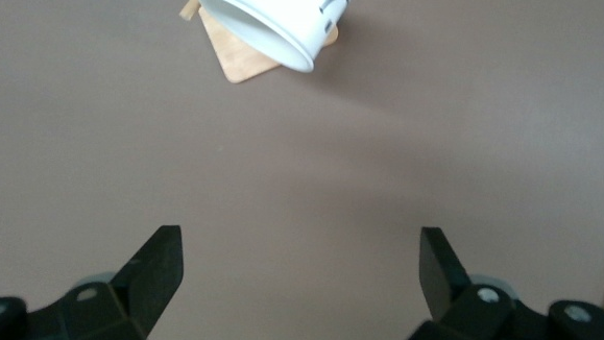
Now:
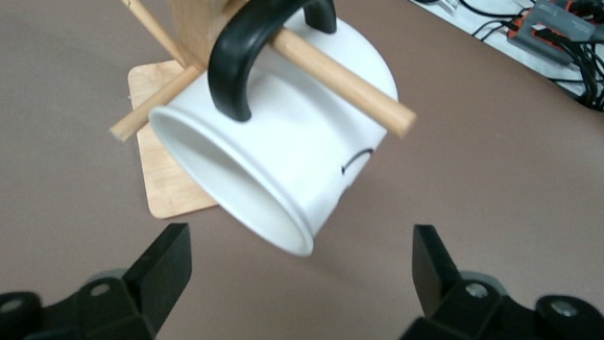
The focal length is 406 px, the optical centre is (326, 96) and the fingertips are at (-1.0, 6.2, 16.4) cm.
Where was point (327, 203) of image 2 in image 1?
[318, 35]
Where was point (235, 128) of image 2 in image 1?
out of view
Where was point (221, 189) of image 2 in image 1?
[255, 39]
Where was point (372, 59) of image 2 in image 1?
out of view
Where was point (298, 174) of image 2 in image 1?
[290, 16]
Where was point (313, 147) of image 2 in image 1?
out of view
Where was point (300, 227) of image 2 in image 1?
[303, 53]
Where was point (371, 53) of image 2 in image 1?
out of view
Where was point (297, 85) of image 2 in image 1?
out of view
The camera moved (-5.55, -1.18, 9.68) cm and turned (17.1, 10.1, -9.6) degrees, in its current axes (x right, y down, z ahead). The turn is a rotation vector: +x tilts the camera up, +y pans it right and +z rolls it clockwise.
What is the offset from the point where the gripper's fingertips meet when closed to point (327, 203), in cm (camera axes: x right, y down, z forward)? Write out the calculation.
In image 1: (318, 35)
Lens distortion: small
Corrected for the turn = (318, 35) rotated by (-17.1, -10.1, 9.6) degrees = (245, 150)
Disparity in x = 245 - 327 = -82 px
Pixels from centre = 245 - 326 = -81 px
Depth = (focal length × move right - pixels from centre × move ahead) / disparity = (406 × (-5.55) - (-81) × 9.68) / (-82) = (-2253.3 - (-784.08)) / (-82) = -1469.22 / (-82) = 17.9 cm
Right of the camera = (x - centre x) × depth / focal length = (327 - 326) × 17.9 / 406 = 0.0 cm
Down from the camera = (y - centre y) × depth / focal length = (203 - 96) × 17.9 / 406 = 4.7 cm
From the fingertips = (right, down, depth) - fingertips = (0.0, 4.7, 17.9) - (-1.0, 6.2, 16.4) = (1.0, -1.5, 1.5) cm
Between the fingers? no
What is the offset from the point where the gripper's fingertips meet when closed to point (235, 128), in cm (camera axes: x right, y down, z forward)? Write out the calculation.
In image 1: out of view, so can't triangulate
Estimated depth ≈ 15.4 cm
Right of the camera = (x - centre x) × depth / focal length = (235 - 326) × 15.4 / 406 = -3.5 cm
Down from the camera = (y - centre y) × depth / focal length = (128 - 96) × 15.4 / 406 = 1.2 cm
From the fingertips = (right, down, depth) - fingertips = (-3.5, 1.2, 15.4) - (-1.0, 6.2, 16.4) = (-2.5, -5.0, -1.0) cm
Between the fingers? no
